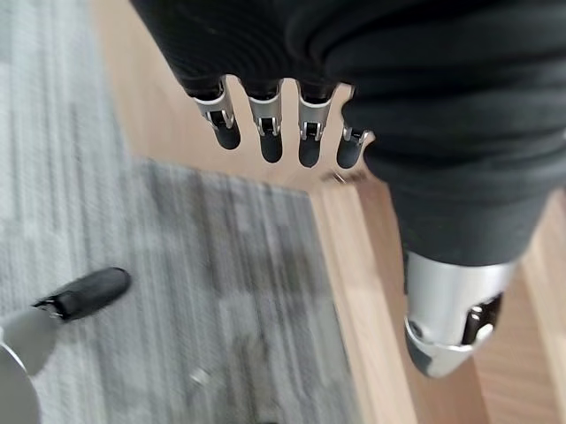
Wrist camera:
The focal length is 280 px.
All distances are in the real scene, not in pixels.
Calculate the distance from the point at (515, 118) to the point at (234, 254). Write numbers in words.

Fifty-seven centimetres

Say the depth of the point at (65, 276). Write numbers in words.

Forty-seven centimetres

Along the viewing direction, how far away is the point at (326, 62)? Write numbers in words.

Six centimetres

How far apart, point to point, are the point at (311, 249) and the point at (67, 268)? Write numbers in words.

Forty-seven centimetres

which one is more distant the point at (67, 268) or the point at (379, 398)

The point at (379, 398)

